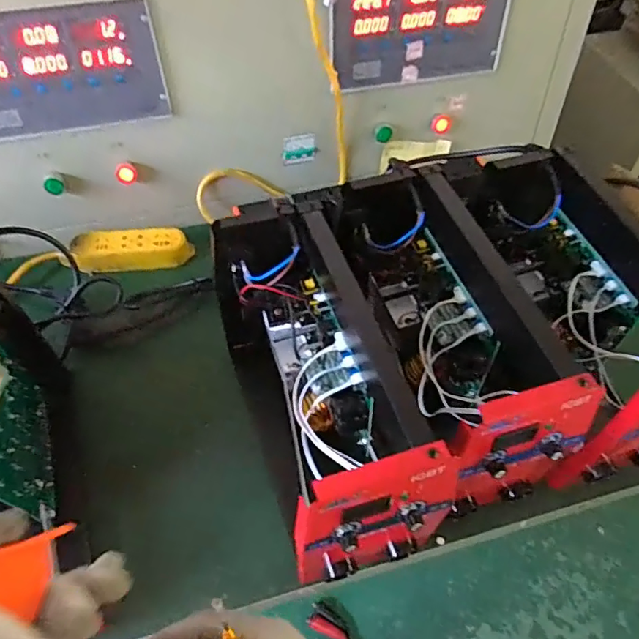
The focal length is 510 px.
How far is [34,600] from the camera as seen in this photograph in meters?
0.231

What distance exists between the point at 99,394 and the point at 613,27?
1.893m

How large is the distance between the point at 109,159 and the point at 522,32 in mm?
669

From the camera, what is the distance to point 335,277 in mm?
543

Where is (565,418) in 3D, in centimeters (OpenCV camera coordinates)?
(22.8, 9.5, 46.5)

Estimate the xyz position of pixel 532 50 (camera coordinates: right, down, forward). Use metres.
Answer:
(0.344, -0.422, 0.895)

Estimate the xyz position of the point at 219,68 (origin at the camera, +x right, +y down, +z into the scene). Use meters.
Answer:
(-0.137, -0.336, 0.768)

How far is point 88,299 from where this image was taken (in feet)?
2.401

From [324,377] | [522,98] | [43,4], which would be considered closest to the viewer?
[324,377]

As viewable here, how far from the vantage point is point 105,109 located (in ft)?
2.468

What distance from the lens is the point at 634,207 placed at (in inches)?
45.66

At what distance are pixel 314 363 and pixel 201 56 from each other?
0.466 meters

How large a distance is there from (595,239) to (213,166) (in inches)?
22.49

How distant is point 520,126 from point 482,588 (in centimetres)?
111.2

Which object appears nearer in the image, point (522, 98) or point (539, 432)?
point (539, 432)

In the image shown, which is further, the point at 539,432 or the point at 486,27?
the point at 486,27

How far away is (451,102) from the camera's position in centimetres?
89.6

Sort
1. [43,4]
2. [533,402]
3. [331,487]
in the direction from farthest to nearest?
[43,4] → [533,402] → [331,487]

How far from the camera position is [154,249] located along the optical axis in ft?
2.720

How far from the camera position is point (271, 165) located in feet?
2.847

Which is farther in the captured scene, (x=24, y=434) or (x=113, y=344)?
(x=113, y=344)

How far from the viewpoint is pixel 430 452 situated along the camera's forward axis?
406 millimetres

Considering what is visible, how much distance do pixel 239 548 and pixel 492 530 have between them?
31.1cm
